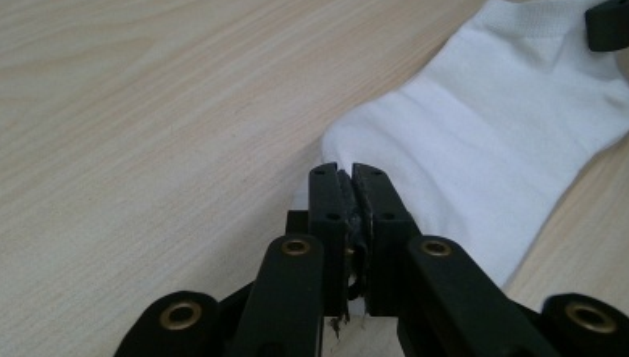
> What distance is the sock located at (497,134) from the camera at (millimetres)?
It's roughly 161 millimetres from the lens.
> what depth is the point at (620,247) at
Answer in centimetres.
Somewhere near 14.6 centimetres.
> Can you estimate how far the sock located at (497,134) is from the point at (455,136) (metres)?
About 0.020 metres, straight-line.
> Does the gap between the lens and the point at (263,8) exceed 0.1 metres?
yes
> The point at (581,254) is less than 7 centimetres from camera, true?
no
